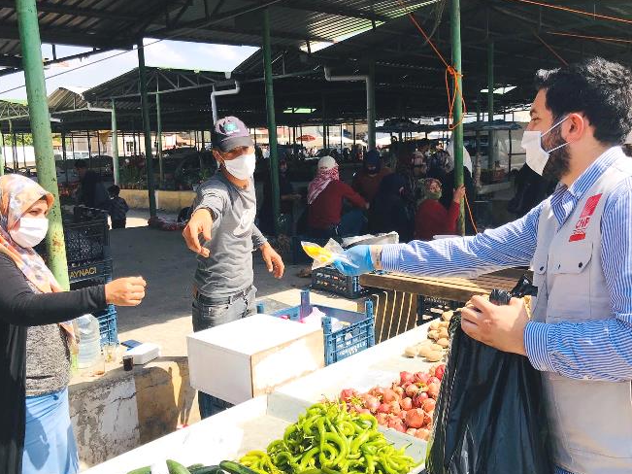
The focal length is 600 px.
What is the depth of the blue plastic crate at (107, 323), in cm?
459.4
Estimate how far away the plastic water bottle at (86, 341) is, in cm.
402.7
